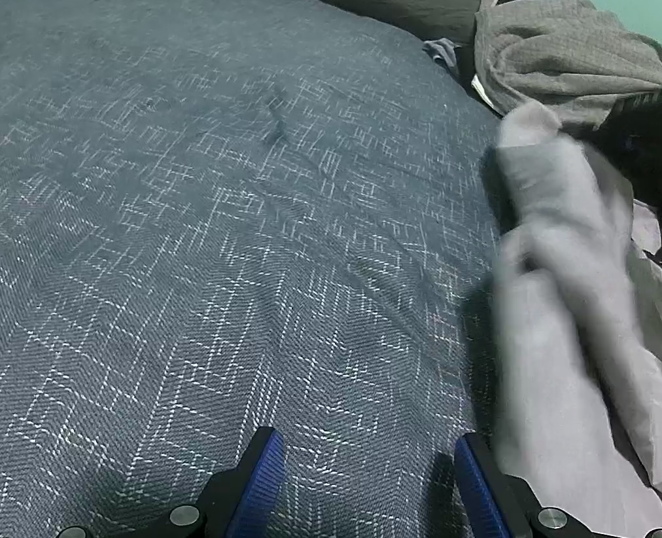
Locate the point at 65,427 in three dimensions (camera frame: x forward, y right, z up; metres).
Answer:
(0.100, -0.085, -0.045)

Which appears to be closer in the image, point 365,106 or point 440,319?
point 440,319

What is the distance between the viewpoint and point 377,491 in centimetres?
11.8

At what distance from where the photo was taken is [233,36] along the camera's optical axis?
37.1 centimetres

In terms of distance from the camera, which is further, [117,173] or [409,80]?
[409,80]

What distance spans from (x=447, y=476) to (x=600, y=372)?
0.091 m

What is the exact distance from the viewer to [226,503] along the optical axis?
0.258 ft

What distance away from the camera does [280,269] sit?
0.172 m

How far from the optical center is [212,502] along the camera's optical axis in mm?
79

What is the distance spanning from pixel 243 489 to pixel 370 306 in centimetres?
10.4

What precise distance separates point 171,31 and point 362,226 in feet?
1.066

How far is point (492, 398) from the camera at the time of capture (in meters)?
0.158

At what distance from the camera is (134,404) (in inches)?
4.47

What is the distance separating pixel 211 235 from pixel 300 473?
0.106 m

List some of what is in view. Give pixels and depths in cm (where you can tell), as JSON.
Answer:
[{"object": "blue woven bedspread", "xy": [137, 211], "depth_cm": 17.0}, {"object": "pale lilac-grey garment", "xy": [594, 343]}]

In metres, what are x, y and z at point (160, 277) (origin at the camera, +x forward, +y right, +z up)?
(0.150, -0.067, -0.002)

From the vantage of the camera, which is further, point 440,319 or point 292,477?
point 440,319

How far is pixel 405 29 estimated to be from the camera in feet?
1.992
